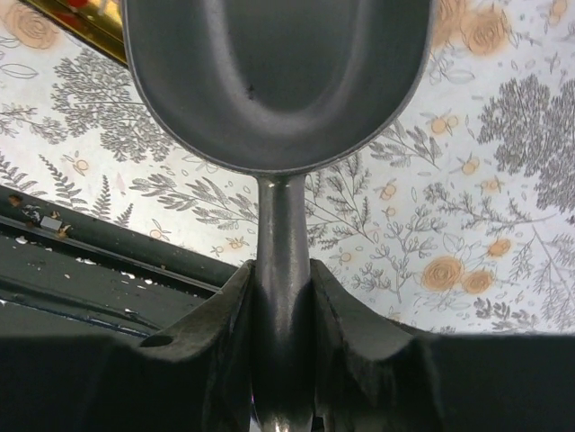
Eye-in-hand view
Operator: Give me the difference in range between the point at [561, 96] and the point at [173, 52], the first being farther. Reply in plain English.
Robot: The depth of the point at [561, 96] exceeds that of the point at [173, 52] by 17.9 centimetres.
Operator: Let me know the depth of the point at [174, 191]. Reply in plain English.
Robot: The distance between the lens and the point at [174, 191] is 29.4 centimetres.
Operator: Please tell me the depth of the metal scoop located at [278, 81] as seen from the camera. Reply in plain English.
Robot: The photo places the metal scoop located at [278, 81] at a depth of 13.4 centimetres.
